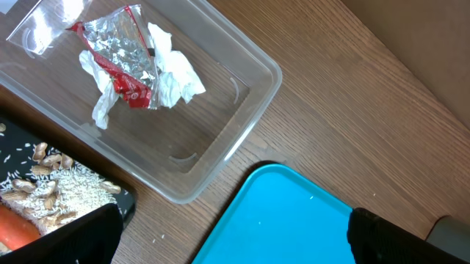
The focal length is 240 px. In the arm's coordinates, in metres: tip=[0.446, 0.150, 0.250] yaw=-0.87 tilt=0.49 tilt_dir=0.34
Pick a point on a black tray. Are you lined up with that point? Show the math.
Black tray: pixel (125, 202)
Where the gripper would land: (202, 155)
Offset right in the picture ≈ -0.103 m
Offset up in the picture ≈ -0.062 m
Picture right, in the arm's axes = (cos(yaw), sin(yaw)) = (cos(-0.87), sin(-0.87)) = (0.645, -0.764)
Picture up, in the arm's axes = (-sin(yaw), cos(yaw)) = (0.764, 0.645)
Move = offset right * picture right + offset up * picture up = -0.103 * (0.645, -0.764) + (-0.062) * (0.764, 0.645) = (-0.114, 0.039) m
New position = tip + move = (0.446, 0.150) + (-0.114, 0.039) = (0.332, 0.189) m
Length of the move = sqrt((-0.114)^2 + 0.039^2) = 0.120 m
Lined up (within 0.02 m)? 0.120 >= 0.02, so no
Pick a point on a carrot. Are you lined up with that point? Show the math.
Carrot: pixel (15, 227)
Where the gripper would land: (202, 155)
Offset right in the picture ≈ -0.225 m
Offset up in the picture ≈ -0.084 m
Picture right, in the arm's axes = (cos(yaw), sin(yaw)) = (cos(-0.87), sin(-0.87)) = (0.645, -0.764)
Picture up, in the arm's axes = (-sin(yaw), cos(yaw)) = (0.764, 0.645)
Move = offset right * picture right + offset up * picture up = -0.225 * (0.645, -0.764) + (-0.084) * (0.764, 0.645) = (-0.209, 0.118) m
New position = tip + move = (0.446, 0.150) + (-0.209, 0.118) = (0.237, 0.268) m
Length of the move = sqrt((-0.209)^2 + 0.118^2) = 0.240 m
Lined up (within 0.02 m)? 0.240 >= 0.02, so no
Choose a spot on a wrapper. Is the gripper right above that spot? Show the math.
Wrapper: pixel (120, 59)
Where the gripper would land: (202, 155)
Offset right in the picture ≈ -0.099 m
Offset up in the picture ≈ 0.117 m
Picture right, in the arm's axes = (cos(yaw), sin(yaw)) = (cos(-0.87), sin(-0.87)) = (0.645, -0.764)
Picture up, in the arm's axes = (-sin(yaw), cos(yaw)) = (0.764, 0.645)
Move = offset right * picture right + offset up * picture up = -0.099 * (0.645, -0.764) + 0.117 * (0.764, 0.645) = (0.026, 0.151) m
New position = tip + move = (0.446, 0.150) + (0.026, 0.151) = (0.472, 0.301) m
Length of the move = sqrt(0.026^2 + 0.151^2) = 0.153 m
Lined up (within 0.02 m)? 0.153 >= 0.02, so no
